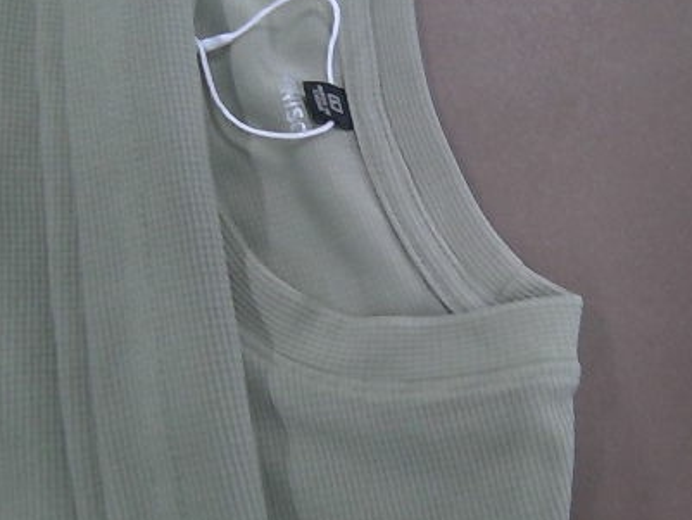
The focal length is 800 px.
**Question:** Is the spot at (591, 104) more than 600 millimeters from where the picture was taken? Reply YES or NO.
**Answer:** NO

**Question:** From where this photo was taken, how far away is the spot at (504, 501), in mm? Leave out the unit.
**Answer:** 204

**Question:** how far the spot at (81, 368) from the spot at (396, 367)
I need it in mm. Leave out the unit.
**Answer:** 87

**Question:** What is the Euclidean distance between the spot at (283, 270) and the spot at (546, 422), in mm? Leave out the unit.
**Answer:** 85

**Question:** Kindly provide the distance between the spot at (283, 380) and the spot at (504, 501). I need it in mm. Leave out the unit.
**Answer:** 68

